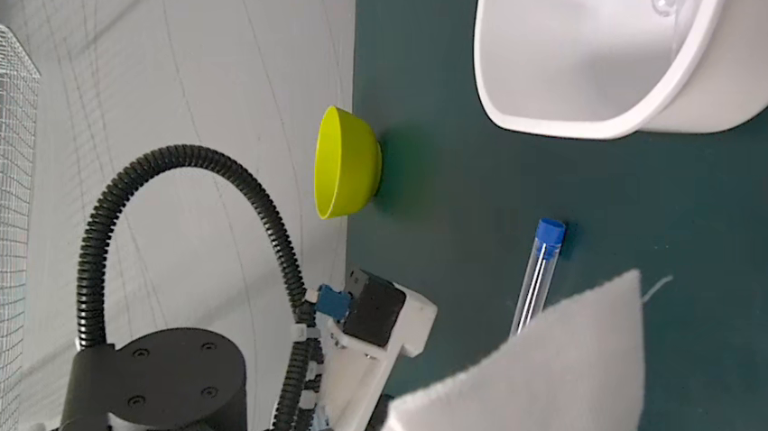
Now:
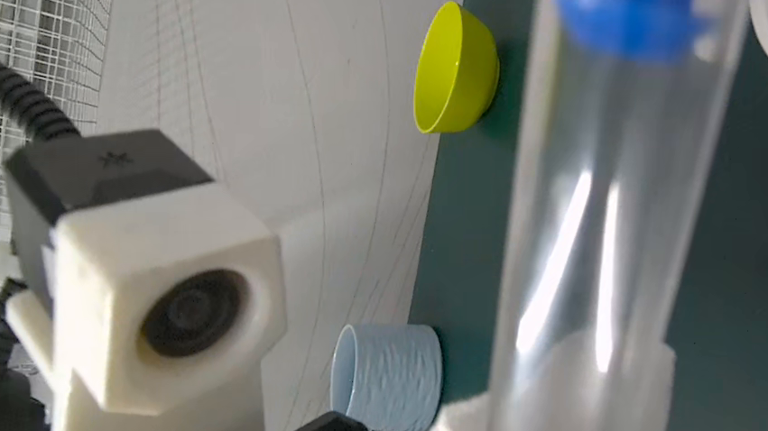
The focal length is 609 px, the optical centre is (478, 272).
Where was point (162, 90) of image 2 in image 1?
[87, 220]
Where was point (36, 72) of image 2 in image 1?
out of view
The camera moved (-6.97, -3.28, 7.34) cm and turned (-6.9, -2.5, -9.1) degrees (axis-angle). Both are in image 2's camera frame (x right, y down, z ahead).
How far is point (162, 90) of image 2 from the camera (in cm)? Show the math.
In image 1: (87, 220)
Lens distortion: small, but non-square pixels can throw off triangulation
Depth ~ 58.6 cm
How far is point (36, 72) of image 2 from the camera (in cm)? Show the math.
In image 1: out of view, so can't triangulate
Depth ~ 52.7 cm
